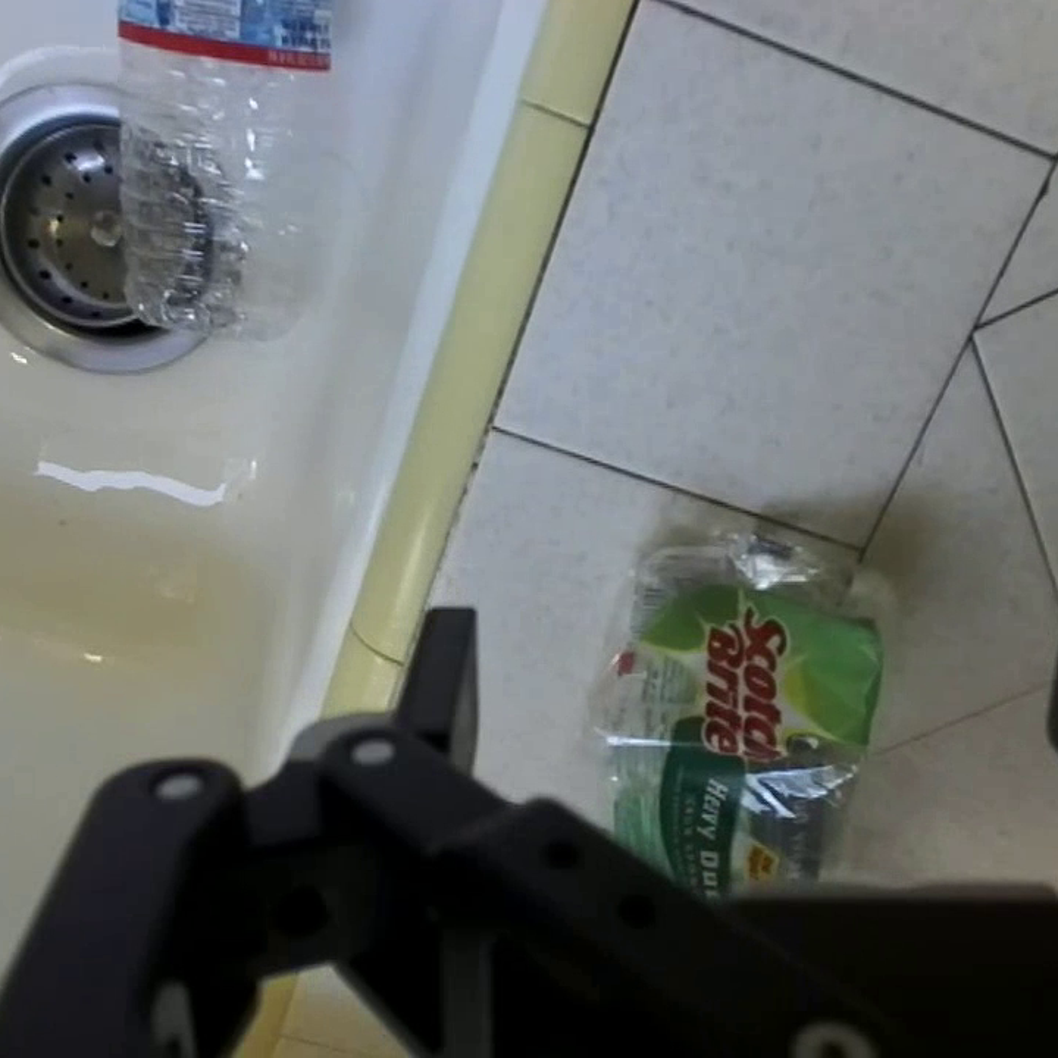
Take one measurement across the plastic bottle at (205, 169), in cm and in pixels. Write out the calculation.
Actual size ≈ 8.0 cm
Edges: (124, 169), (329, 169)
Size in pixels = 329 - 124 = 205 px
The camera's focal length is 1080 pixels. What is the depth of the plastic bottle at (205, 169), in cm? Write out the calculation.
Distance = focal length * actual size / size in pixels = 1080 * 8.0 / 205 = 42.1 cm
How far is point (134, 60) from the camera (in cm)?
37.5
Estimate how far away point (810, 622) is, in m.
0.275
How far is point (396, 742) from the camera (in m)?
0.117
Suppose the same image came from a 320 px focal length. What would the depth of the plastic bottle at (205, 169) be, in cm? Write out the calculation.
Distance = focal length * actual size / size in pixels = 320 * 8.0 / 205 = 12.5 cm
